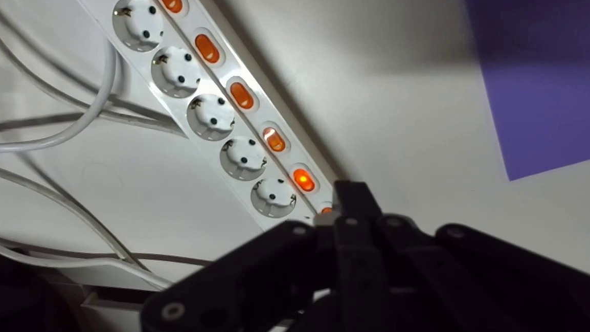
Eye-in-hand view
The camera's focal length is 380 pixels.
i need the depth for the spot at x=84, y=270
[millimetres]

~435 millimeters

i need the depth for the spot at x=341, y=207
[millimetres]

~145 millimeters

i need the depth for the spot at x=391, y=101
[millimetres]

~308 millimeters

